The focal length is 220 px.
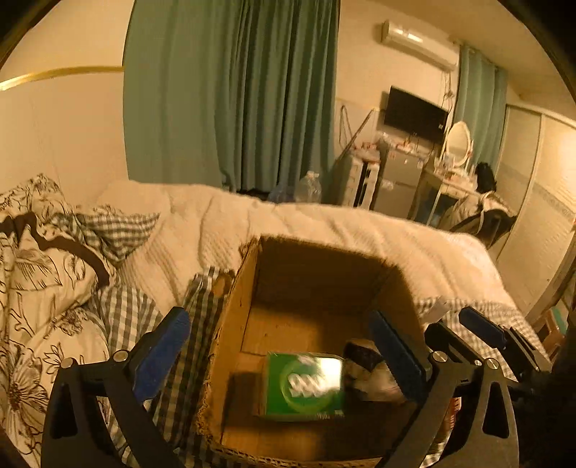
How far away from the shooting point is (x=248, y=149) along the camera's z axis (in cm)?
214.6

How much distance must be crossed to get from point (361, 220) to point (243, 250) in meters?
0.393

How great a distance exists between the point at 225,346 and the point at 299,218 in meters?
0.427

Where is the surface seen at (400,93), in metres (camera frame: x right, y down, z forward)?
(1.178, -1.494, 1.535)

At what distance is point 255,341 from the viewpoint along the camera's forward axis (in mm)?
328

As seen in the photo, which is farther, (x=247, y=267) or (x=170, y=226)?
(x=170, y=226)

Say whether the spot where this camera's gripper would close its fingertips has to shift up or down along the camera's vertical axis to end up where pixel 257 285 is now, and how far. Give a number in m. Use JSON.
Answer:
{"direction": "down", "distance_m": 0.029}

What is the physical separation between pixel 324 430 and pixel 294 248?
0.887ft

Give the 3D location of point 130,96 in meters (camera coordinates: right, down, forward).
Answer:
(-0.572, -0.577, 0.555)

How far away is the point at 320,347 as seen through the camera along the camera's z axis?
0.332m

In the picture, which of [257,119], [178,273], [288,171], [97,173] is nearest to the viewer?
[178,273]

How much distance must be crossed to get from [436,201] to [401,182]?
0.430 meters

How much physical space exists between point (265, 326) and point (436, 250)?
0.476 m

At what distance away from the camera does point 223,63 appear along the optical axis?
128.8 cm

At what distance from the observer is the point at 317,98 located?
69.59 inches

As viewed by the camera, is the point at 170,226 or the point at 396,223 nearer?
the point at 170,226

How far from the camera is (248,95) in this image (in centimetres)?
183.0

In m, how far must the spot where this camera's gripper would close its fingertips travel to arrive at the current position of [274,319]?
0.250

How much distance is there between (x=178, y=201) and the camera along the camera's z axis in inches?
23.49

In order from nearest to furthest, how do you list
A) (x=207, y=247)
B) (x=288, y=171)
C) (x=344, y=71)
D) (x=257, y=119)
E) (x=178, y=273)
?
1. (x=178, y=273)
2. (x=207, y=247)
3. (x=344, y=71)
4. (x=257, y=119)
5. (x=288, y=171)

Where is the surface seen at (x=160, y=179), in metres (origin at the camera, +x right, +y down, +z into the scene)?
(-0.600, -0.340, 0.973)

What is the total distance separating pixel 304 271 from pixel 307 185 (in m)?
1.550

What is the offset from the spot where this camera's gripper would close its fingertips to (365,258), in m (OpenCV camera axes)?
(0.126, -0.018, 0.176)

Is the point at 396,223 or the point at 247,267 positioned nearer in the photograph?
the point at 247,267

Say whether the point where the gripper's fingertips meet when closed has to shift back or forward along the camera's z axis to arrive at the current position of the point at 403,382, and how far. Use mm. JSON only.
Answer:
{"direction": "back", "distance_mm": 61}

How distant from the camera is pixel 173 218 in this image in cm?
52.7

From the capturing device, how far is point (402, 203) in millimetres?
1887
